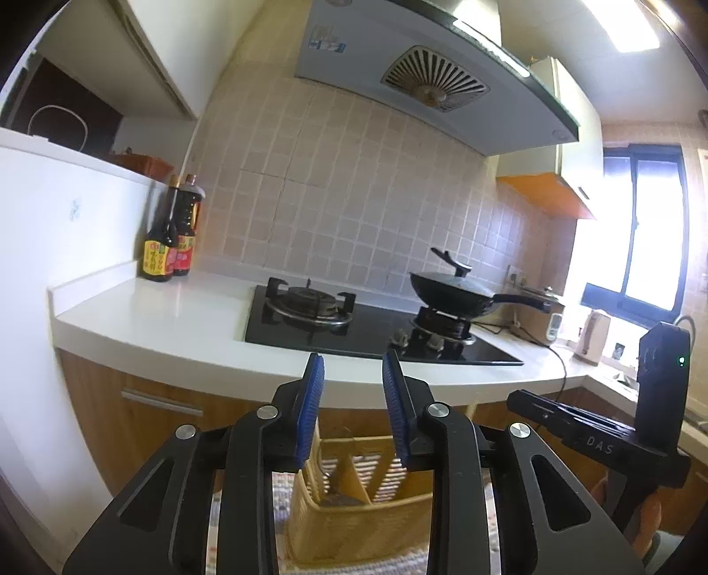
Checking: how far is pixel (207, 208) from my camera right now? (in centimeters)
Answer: 78.3 cm.
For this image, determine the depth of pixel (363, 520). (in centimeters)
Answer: 14.6 cm.
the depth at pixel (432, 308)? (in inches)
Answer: 30.8 in.
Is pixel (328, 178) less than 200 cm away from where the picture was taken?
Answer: Yes.
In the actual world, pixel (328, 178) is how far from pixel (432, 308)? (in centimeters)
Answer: 55.0 cm.
